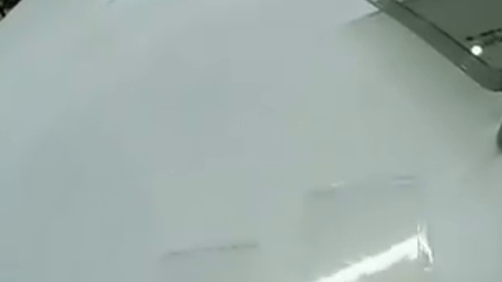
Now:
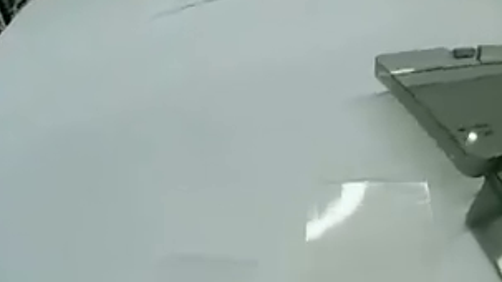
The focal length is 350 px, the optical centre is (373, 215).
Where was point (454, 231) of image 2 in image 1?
[487, 155]
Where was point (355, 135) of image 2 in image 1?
[350, 65]
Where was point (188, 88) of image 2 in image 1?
[158, 61]
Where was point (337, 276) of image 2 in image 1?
[357, 234]
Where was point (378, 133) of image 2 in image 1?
[377, 58]
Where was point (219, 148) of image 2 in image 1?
[200, 115]
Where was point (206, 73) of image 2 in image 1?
[175, 40]
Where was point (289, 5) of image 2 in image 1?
out of view
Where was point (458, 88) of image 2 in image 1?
out of view
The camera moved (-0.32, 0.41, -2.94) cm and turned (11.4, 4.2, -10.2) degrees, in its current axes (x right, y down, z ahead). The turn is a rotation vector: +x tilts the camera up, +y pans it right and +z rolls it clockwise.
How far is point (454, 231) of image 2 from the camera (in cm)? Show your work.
Match in image 1: (487, 155)
Lens distortion: too large to triangulate
Estimated depth ~ 19.2 cm
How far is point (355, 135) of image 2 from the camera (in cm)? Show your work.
Match in image 1: (350, 65)
Lens distortion: too large to triangulate
Estimated depth ~ 22.2 cm
